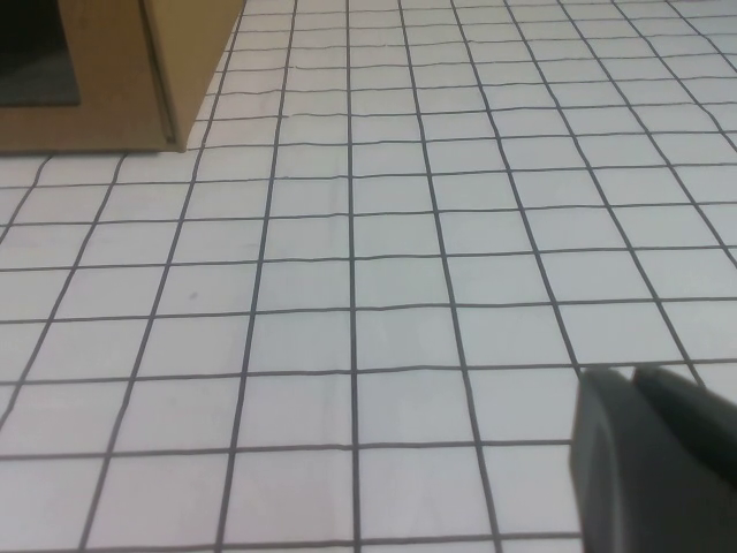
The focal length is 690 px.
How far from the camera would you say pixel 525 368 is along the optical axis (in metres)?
0.30

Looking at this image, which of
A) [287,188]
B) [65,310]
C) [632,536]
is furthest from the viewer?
[287,188]

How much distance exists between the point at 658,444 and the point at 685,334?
265 millimetres

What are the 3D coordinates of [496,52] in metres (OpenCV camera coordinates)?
(0.109, -0.184, 0.553)

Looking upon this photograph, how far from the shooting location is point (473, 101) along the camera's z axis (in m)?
0.49

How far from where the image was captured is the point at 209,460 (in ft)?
0.88

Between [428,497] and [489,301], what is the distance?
0.364 ft

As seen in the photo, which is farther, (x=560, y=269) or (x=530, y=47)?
(x=530, y=47)

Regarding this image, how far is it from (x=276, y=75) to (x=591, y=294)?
315 millimetres

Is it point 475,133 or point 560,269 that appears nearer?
point 560,269

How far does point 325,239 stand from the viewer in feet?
1.23

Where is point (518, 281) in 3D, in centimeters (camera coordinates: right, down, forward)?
(7.8, -0.1, 34.0)

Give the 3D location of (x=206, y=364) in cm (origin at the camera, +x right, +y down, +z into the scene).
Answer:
(-6.7, 3.5, 30.6)

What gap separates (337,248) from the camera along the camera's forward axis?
0.37 meters

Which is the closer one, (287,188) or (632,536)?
(632,536)

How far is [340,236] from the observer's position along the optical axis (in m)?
0.37

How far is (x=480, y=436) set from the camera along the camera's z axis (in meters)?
0.27

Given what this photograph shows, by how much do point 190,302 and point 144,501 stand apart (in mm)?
109

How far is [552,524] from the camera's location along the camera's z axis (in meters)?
0.24

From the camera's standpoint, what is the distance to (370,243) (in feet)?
1.21

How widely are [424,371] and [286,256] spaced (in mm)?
107

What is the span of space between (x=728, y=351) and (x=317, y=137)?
27.5 centimetres

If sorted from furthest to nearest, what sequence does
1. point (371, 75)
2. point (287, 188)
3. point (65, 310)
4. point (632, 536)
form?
point (371, 75) → point (287, 188) → point (65, 310) → point (632, 536)
